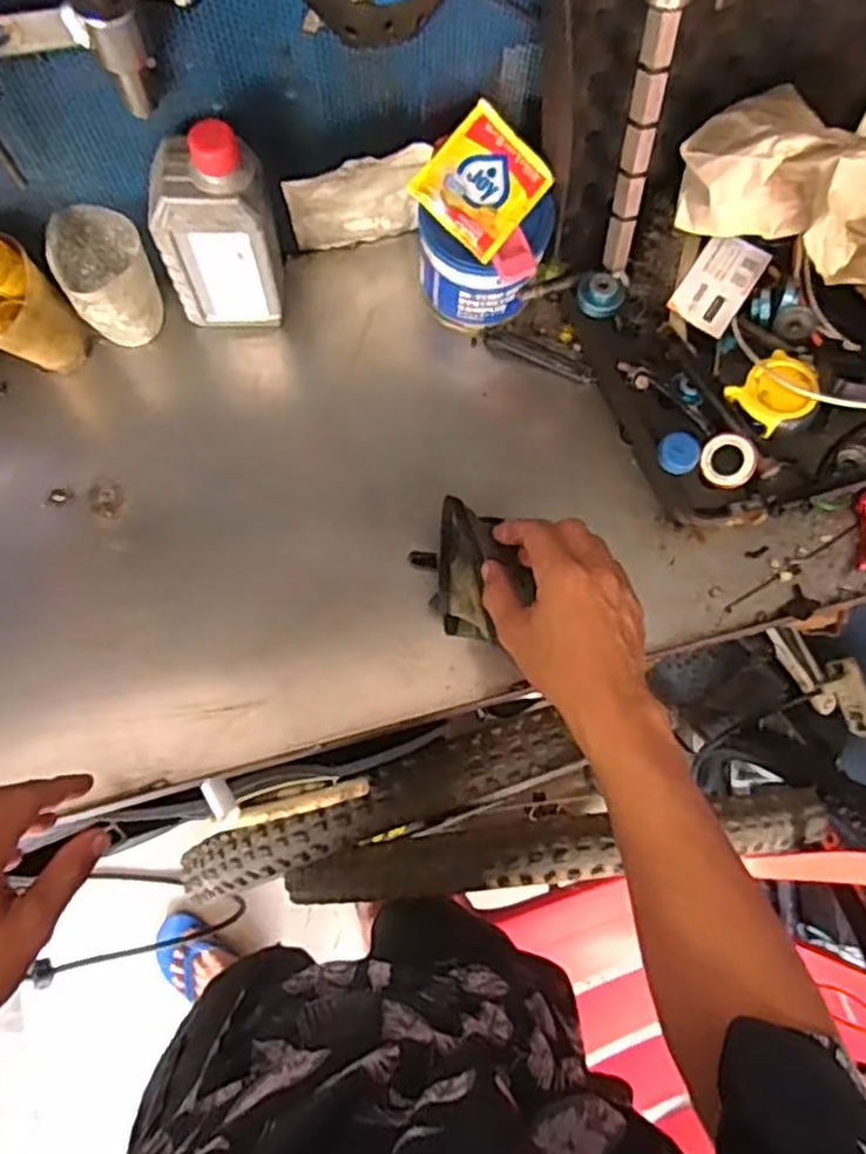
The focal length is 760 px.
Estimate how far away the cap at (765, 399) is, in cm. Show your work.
Opposite edges: (748, 416), (812, 367)
Physical size ≈ 6.1 cm
Apparent size = √((812 - 748)² + (416 - 367)²) = 81 px
Distance from the camera = focal length × physical size / apparent size = 760 × 6.1 / 81 = 57.2 cm
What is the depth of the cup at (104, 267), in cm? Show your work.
Opposite edges: (79, 204), (132, 348)
Physical size ≈ 12.3 cm
Apparent size = √((132 - 79)² + (348 - 204)²) = 153 px
Distance from the camera = focal length × physical size / apparent size = 760 × 12.3 / 153 = 61.1 cm
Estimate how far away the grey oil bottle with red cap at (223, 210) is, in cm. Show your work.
Opposite edges: (200, 119), (243, 327)
Physical size ≈ 16.2 cm
Apparent size = √((243 - 200)² + (327 - 119)²) = 212 px
Distance from the camera = focal length × physical size / apparent size = 760 × 16.2 / 212 = 58.1 cm
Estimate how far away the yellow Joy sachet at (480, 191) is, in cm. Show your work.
Opposite edges: (520, 137), (442, 228)
Physical size ≈ 9.0 cm
Apparent size = √((520 - 442)² + (228 - 137)²) = 120 px
Distance from the camera = focal length × physical size / apparent size = 760 × 9.0 / 120 = 57.0 cm
